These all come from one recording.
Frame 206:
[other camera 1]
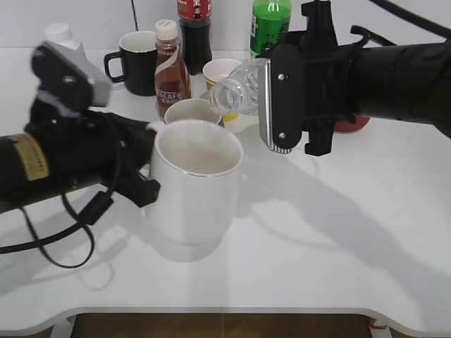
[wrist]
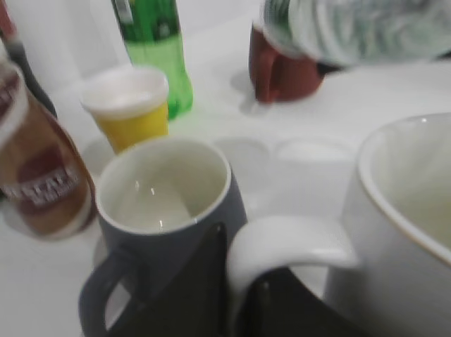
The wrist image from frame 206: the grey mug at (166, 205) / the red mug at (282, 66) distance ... 20.1 cm
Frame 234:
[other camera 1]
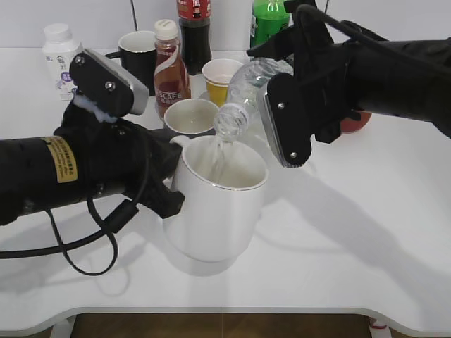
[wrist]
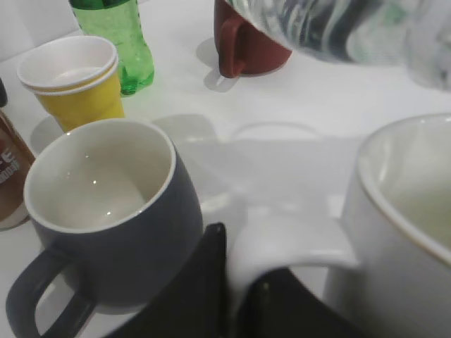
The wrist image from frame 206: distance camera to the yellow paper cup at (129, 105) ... 26.7 cm
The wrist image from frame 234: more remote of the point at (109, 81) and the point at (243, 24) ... the point at (243, 24)
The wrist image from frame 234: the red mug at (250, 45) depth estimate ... 35.0 cm
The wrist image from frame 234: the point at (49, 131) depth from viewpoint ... 33.3 cm
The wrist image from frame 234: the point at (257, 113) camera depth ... 33.1 cm
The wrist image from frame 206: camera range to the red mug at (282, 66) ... 36.7 cm
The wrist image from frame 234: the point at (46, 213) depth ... 17.4 cm
